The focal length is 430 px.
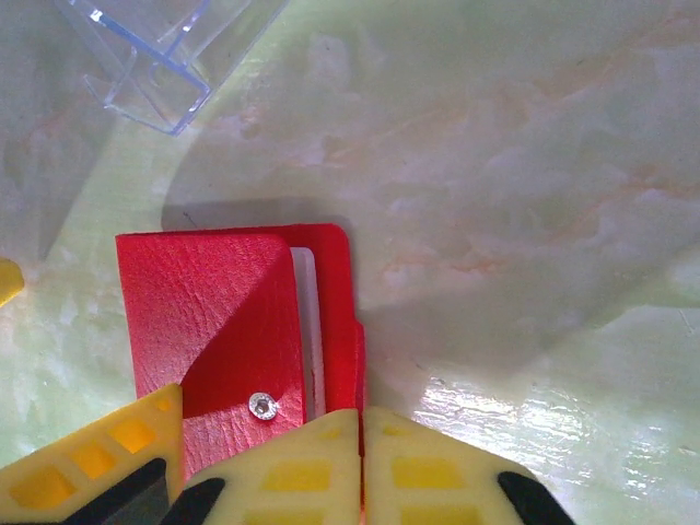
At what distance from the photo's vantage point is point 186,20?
0.137 metres

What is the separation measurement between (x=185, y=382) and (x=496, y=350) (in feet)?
0.322

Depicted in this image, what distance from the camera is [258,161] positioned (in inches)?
5.34

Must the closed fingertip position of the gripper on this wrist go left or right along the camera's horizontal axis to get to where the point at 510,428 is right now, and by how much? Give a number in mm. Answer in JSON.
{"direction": "right", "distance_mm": 43}

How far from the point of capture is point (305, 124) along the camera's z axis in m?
0.128

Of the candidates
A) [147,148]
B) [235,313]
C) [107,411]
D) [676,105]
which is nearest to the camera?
[676,105]

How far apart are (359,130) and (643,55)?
0.071 m

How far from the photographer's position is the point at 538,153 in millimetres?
108

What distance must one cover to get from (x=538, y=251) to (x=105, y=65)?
15.8 centimetres

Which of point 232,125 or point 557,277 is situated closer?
point 557,277

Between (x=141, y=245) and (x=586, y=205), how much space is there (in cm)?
13.2

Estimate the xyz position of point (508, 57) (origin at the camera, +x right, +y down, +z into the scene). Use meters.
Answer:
(0.039, -0.052, 0.107)

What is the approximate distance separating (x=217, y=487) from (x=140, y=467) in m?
0.056

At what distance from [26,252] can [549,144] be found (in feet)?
0.667

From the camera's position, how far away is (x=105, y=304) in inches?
6.59

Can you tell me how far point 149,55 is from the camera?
14.4cm

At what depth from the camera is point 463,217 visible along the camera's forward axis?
4.59 inches

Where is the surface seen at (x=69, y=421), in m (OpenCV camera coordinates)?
(-0.125, 0.070, 0.185)

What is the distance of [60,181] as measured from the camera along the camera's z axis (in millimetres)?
167

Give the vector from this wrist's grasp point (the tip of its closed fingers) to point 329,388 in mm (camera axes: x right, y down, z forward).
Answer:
(-9, 2, 39)

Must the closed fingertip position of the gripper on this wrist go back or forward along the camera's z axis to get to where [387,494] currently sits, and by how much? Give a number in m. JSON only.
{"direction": "back", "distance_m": 0.033}

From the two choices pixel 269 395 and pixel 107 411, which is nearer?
pixel 269 395

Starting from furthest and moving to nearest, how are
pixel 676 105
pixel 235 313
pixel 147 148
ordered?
pixel 147 148
pixel 235 313
pixel 676 105

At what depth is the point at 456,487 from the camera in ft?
0.202

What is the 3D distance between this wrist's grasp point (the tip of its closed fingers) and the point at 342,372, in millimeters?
38

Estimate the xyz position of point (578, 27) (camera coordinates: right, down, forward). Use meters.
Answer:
(0.054, -0.057, 0.101)
